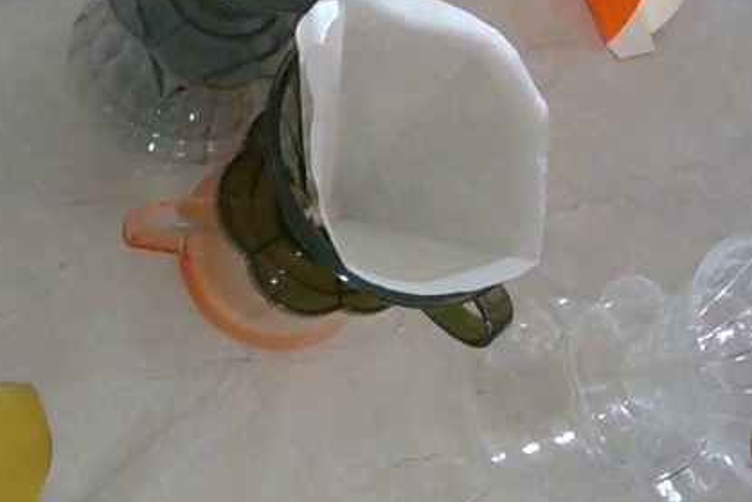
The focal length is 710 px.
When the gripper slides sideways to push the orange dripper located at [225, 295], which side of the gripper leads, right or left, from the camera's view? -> left
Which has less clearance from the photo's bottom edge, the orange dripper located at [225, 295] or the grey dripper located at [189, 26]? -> the orange dripper
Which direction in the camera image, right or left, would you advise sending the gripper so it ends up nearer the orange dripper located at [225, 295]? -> left
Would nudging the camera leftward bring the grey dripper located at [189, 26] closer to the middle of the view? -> yes
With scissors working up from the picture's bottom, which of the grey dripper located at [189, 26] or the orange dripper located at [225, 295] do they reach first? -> the orange dripper
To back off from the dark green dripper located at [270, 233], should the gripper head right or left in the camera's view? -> right
